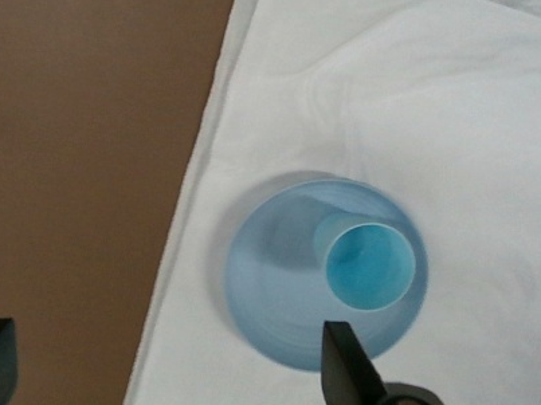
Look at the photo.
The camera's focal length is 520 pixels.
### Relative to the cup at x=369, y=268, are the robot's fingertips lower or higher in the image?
lower

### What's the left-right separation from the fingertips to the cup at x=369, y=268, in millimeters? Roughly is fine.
right by 166 mm

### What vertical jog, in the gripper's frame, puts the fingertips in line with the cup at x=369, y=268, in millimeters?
down by 72 mm

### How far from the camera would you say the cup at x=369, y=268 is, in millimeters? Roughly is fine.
~482 mm

